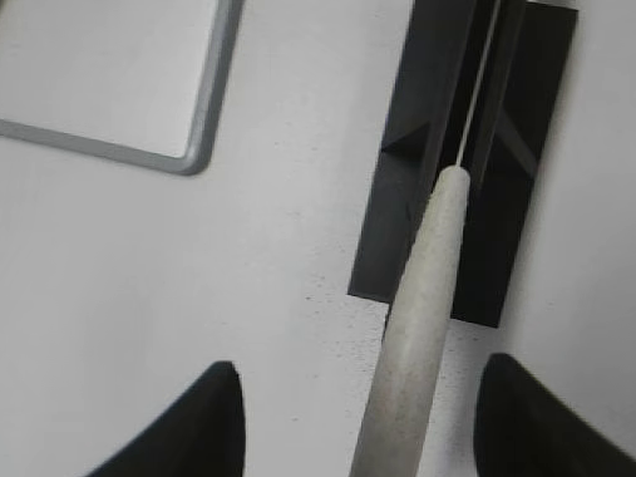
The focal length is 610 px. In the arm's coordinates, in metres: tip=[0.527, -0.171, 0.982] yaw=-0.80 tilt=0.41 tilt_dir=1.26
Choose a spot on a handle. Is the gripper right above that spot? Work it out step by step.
Handle: pixel (408, 367)
Where the gripper would land: (394, 357)
Error right in the image ≈ 0.004 m
Error up in the image ≈ -0.003 m
Image right, in the arm's axes = (cos(yaw), sin(yaw)) = (cos(-0.80), sin(-0.80)) = (0.697, -0.717)
Image up, in the arm's axes = (-sin(yaw), cos(yaw)) = (0.717, 0.697)
Move = error right * image right + error up * image up = 0.004 * (0.697, -0.717) + (-0.003) * (0.717, 0.697) = (0.001, -0.005) m
New position = tip + move = (0.527, -0.171) + (0.001, -0.005) = (0.528, -0.176) m
Length of the move = sqrt(0.001^2 + (-0.005)^2) = 0.005 m
Lined up (within 0.02 m)? 0.005 < 0.02, so yes
